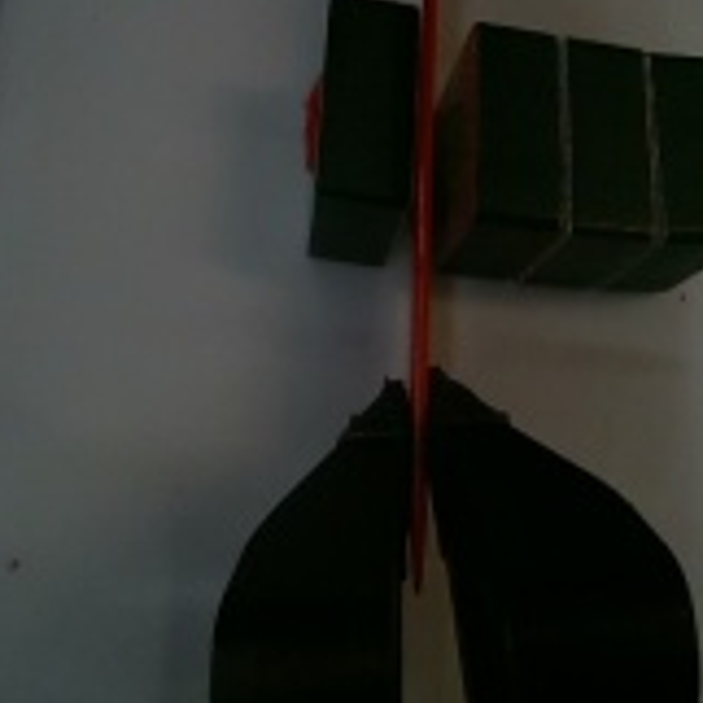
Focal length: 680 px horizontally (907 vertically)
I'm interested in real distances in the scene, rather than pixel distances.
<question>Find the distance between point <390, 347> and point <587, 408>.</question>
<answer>It's about 2.0 inches.</answer>
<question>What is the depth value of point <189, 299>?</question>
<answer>Roughly 6.2 inches.</answer>
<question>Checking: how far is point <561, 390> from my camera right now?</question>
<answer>I'd estimate 6.5 inches.</answer>
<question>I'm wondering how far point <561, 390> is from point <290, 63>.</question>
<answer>About 3.6 inches.</answer>
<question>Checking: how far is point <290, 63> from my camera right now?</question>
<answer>About 6.6 inches.</answer>
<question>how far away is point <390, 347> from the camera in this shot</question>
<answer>Its depth is about 6.4 inches.</answer>
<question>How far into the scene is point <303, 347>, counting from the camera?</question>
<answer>Depth: 6.3 inches.</answer>
